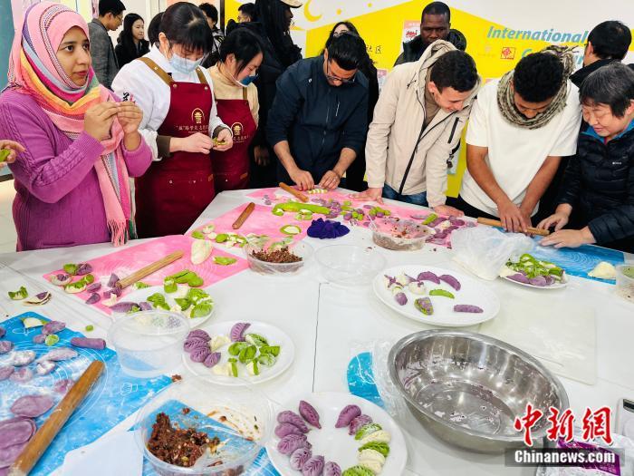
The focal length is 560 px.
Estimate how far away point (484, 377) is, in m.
1.195
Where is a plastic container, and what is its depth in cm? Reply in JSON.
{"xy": [213, 420], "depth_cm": 100.8}
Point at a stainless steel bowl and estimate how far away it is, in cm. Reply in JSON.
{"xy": [473, 388], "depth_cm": 118.0}
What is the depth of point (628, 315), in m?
1.459
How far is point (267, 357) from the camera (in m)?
1.127
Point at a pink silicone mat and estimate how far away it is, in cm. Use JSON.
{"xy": [152, 255], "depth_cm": 153.6}
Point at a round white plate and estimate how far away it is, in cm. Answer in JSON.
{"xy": [341, 437], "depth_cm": 99.0}
